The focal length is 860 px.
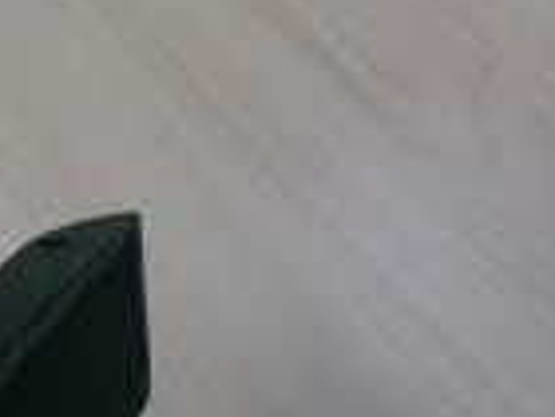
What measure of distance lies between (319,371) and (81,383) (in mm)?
94

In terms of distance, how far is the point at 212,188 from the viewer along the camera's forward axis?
0.630ft

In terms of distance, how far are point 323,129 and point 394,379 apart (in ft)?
0.198

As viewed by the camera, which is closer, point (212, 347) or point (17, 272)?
point (17, 272)

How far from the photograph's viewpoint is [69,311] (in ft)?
0.264

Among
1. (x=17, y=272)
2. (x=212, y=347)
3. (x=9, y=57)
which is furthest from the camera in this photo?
(x=9, y=57)

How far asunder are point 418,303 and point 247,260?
3.7 cm

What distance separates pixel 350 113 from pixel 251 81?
0.025m

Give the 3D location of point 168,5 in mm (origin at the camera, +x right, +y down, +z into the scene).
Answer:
(-26, -50, 217)

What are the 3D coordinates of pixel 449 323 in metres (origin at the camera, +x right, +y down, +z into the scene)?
(0.036, 0.024, 0.174)

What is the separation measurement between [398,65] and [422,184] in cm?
3.3

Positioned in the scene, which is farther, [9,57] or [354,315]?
[9,57]

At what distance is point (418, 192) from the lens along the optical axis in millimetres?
189

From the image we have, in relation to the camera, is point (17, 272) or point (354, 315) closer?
point (17, 272)

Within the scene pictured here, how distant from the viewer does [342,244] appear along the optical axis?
184 millimetres

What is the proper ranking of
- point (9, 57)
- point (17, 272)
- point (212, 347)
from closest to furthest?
point (17, 272) < point (212, 347) < point (9, 57)

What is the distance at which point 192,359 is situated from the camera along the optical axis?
0.174m

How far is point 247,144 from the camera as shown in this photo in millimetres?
197

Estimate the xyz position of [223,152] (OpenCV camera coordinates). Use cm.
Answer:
(-1.1, -1.2, 19.6)

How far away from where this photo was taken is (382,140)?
19.6 centimetres

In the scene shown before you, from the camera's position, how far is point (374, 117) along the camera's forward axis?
19.9 centimetres

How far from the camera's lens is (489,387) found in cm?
16.8

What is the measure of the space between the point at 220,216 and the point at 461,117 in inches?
2.37
